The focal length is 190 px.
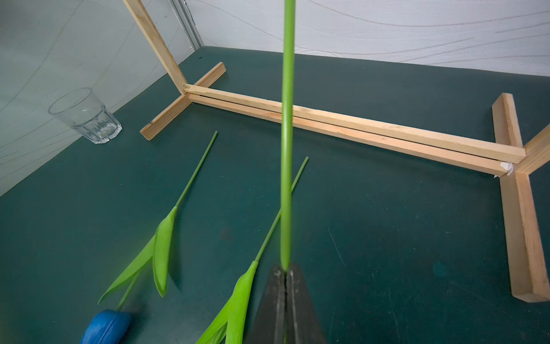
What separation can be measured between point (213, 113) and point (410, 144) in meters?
0.393

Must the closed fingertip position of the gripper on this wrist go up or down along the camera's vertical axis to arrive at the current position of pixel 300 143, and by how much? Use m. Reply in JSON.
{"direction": "up", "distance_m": 0.091}

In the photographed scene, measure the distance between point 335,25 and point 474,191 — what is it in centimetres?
44.0

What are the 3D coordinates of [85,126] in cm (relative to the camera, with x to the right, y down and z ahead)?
(-41.3, -8.1, 40.6)

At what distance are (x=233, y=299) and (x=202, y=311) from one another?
4.1 cm

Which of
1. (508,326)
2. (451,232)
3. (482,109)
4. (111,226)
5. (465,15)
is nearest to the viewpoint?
(508,326)

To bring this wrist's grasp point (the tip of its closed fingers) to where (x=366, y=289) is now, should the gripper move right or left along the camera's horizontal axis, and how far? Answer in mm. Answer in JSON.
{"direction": "right", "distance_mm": 90}

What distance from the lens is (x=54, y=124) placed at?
44.6 centimetres

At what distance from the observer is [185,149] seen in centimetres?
38.7

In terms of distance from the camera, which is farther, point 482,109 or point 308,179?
point 482,109

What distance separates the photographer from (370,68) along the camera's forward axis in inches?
18.05

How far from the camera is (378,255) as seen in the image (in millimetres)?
221

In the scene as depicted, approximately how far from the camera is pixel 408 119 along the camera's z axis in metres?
0.339

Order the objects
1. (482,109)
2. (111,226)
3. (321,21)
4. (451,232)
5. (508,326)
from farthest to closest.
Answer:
(321,21)
(482,109)
(111,226)
(451,232)
(508,326)

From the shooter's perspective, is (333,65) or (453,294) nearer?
(453,294)

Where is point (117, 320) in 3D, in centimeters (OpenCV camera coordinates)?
(-17.5, 15.1, 20.6)

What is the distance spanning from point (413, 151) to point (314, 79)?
0.916 feet

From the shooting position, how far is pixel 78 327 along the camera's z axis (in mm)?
227

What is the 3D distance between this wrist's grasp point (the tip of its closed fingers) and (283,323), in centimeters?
3.2

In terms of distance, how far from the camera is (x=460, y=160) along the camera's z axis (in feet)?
0.845

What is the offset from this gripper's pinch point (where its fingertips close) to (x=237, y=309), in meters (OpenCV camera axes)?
(-0.046, 0.087, 0.105)

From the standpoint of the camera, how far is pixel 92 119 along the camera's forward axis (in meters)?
0.405

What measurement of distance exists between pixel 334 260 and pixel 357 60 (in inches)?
18.17

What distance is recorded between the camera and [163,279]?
8.94 inches

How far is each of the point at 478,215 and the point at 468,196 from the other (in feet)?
0.080

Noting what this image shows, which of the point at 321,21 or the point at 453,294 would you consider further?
the point at 321,21

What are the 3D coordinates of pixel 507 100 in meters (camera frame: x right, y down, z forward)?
(0.350, -0.097, 0.296)
